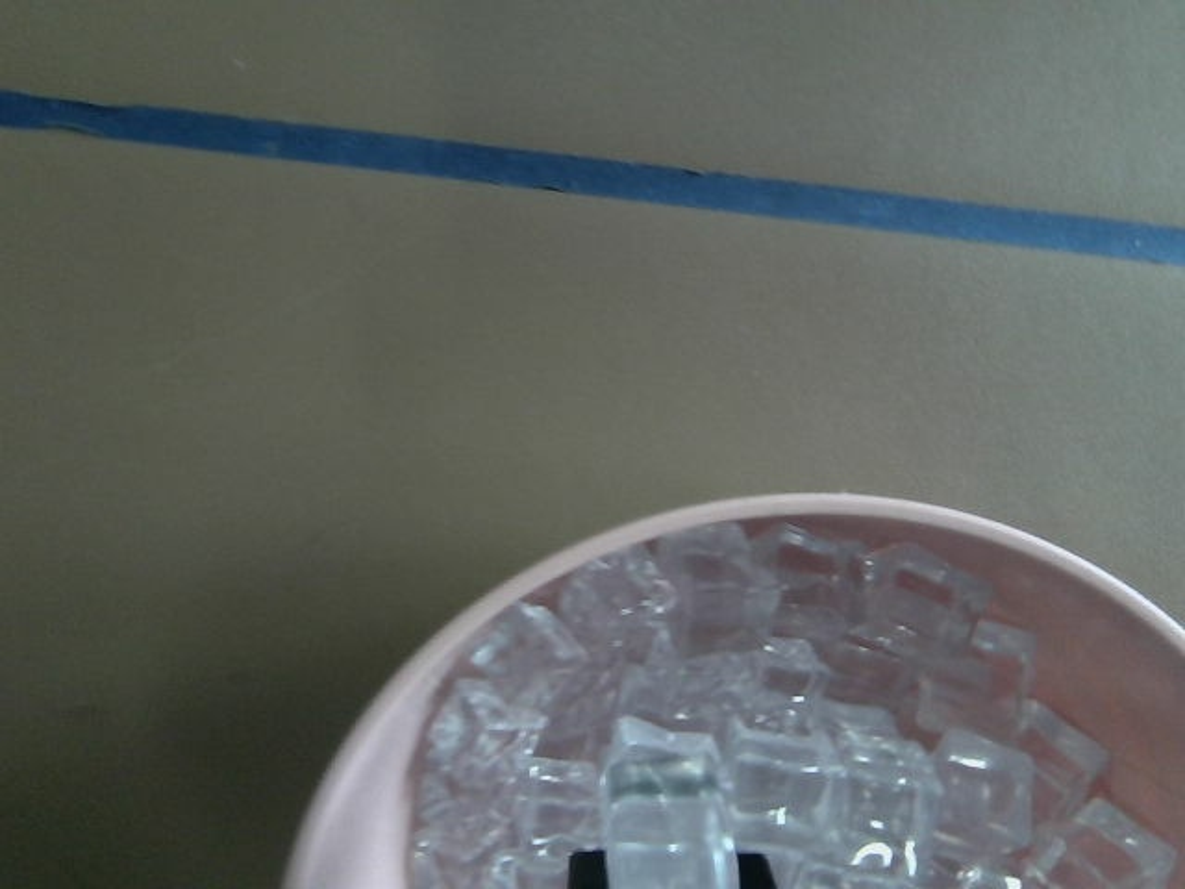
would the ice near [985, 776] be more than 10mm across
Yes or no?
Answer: Yes
